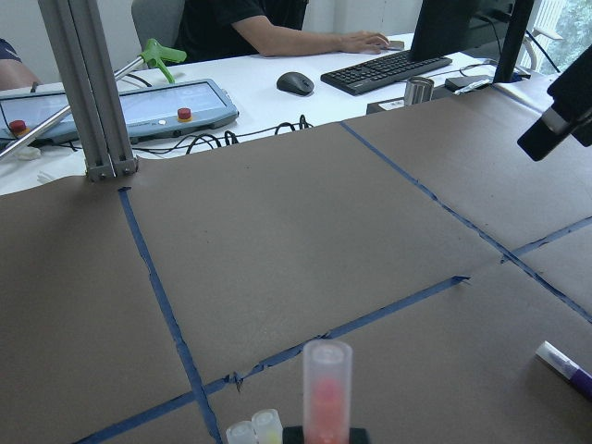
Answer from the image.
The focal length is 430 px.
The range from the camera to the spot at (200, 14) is 135.6 cm.
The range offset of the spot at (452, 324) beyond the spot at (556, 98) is 17.1 cm.
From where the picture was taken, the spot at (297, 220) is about 57.2 cm away.
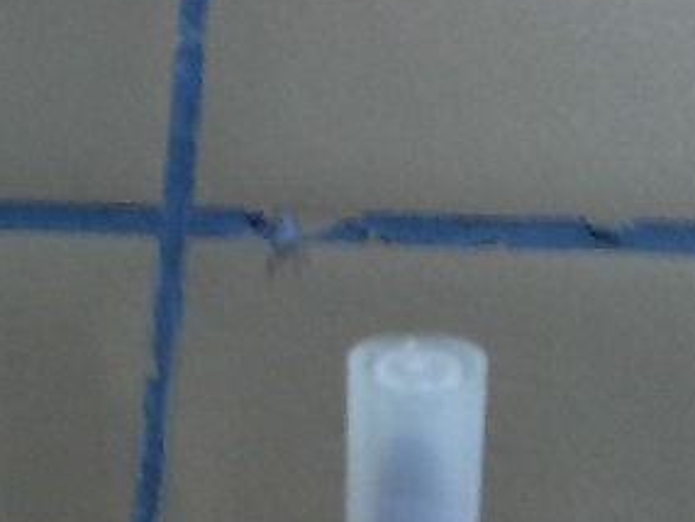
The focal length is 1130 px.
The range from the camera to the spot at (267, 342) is 34.1 cm.
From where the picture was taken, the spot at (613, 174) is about 33.8 cm away.
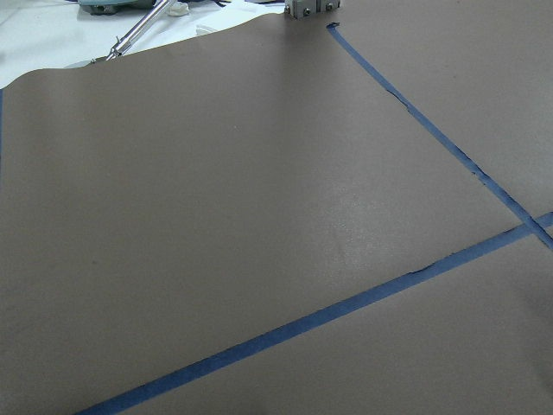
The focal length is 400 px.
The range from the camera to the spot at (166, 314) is 28.5 cm.
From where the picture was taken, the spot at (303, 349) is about 26.4 cm away.
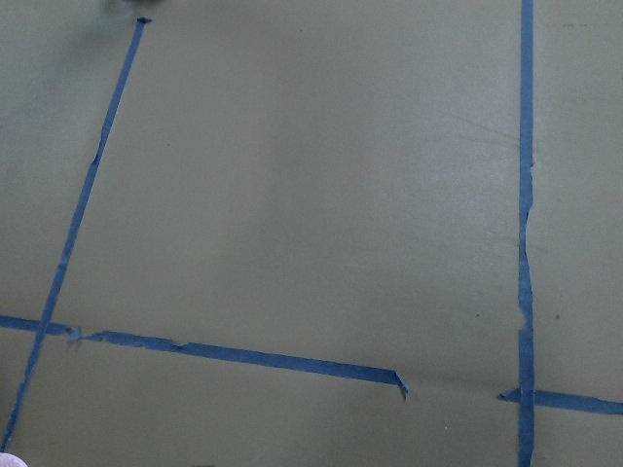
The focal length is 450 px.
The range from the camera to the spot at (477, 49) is 41.4 cm.
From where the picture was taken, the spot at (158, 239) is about 40.7 cm away.
